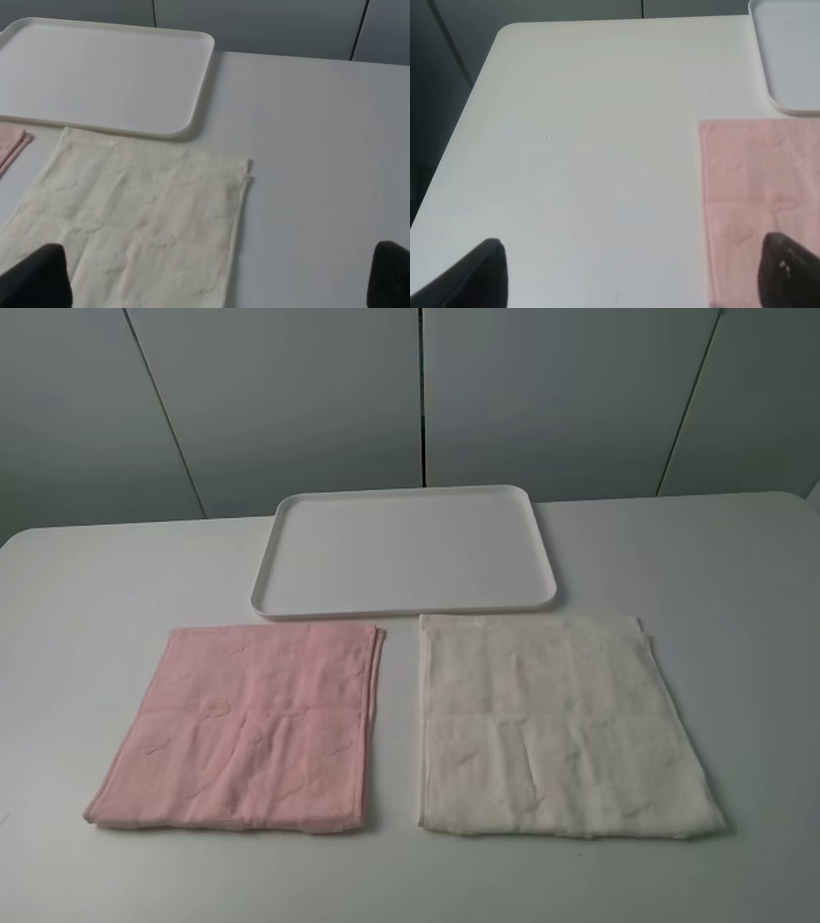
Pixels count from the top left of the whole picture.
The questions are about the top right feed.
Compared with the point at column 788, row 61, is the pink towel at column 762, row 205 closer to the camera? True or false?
True
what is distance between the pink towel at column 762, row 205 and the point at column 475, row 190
28.3 centimetres
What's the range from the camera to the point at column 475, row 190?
40.1 centimetres
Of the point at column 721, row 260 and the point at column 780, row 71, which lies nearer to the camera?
The point at column 721, row 260
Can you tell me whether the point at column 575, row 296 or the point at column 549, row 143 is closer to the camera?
The point at column 575, row 296
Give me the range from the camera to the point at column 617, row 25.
57.1 centimetres
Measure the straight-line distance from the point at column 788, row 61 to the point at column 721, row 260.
28.5 centimetres
